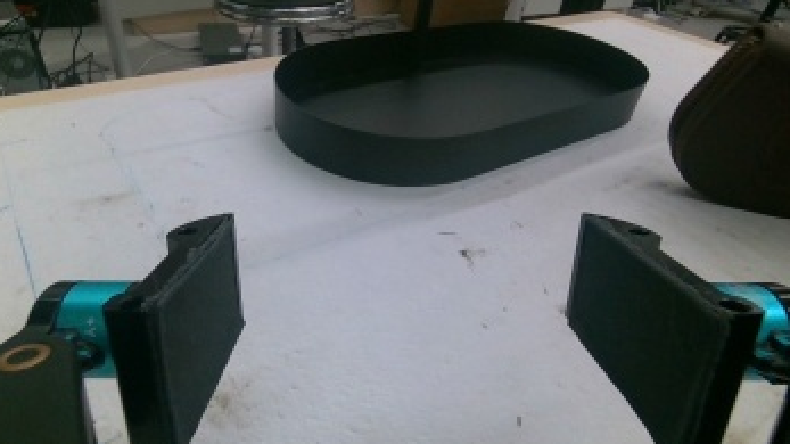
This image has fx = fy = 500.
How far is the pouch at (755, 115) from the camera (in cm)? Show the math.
Actual span ≈ 9.9 cm
Edge pixels: (755, 28), (755, 210)
Apparent span = 210 - 28 = 182 px
Distance from the camera = focal length × actual span / apparent span = 500 × 9.9 / 182 = 27.2 cm
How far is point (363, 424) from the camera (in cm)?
16.4
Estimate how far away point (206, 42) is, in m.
2.139
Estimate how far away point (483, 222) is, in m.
0.257
